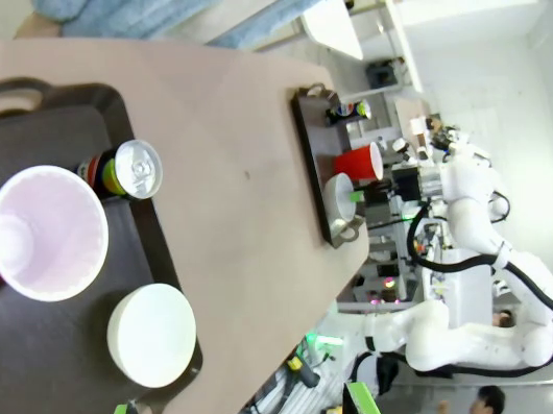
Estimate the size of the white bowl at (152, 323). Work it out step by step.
Physical size: about 10.9 cm
Edges: (151, 285), (151, 387)
Size in pixels = 387 - 285 = 102 px
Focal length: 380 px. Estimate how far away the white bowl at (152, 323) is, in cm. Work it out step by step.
Depth = focal length * physical size / size in pixels = 380 * 10.9 / 102 = 40.6 cm
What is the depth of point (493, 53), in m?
2.940
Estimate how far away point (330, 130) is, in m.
0.952
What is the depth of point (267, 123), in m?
0.710
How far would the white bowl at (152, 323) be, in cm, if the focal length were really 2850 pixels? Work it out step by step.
Depth = focal length * physical size / size in pixels = 2850 * 10.9 / 102 = 304.6 cm
